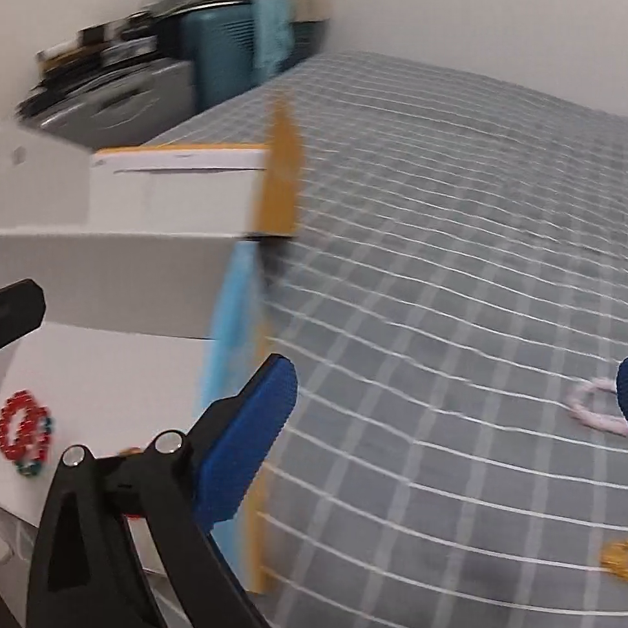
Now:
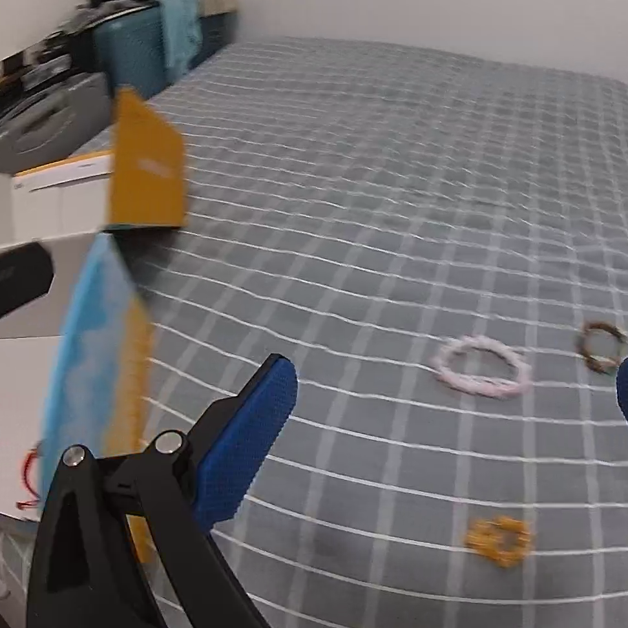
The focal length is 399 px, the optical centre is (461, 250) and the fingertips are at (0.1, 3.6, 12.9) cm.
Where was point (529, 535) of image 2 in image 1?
out of view
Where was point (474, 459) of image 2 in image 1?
[608, 489]
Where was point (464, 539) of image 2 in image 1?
[599, 559]
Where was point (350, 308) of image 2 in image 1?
[486, 343]
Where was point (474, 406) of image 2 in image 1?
[604, 442]
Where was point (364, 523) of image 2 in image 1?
[513, 548]
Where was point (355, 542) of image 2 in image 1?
[504, 566]
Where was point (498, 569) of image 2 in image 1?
[625, 585]
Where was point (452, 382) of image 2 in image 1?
[586, 419]
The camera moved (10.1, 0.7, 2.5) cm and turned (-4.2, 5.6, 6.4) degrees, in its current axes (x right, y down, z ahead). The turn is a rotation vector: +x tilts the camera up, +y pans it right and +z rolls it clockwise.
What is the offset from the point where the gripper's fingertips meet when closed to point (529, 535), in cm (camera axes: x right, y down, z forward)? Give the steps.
Match in image 1: out of view, so can't triangulate
Depth ~ 21.9 cm
Right of the camera ~ 4.6 cm
Down from the camera ~ 19.5 cm
From the fingertips = (right, down, depth) - fingertips = (4.6, 19.5, 21.9) - (0.1, 3.6, 12.9) = (4.5, 15.9, 9.0) cm
Between the fingers? no
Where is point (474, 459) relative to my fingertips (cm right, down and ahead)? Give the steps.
Match in image 1: (608, 489)
Lens distortion: too large to triangulate
Depth ~ 26.3 cm
Right of the camera ~ 1.0 cm
Down from the camera ~ 15.3 cm
From the fingertips = (right, down, depth) - fingertips = (1.0, 15.3, 26.3) - (0.1, 3.6, 12.9) = (0.9, 11.7, 13.4) cm
Between the fingers? no
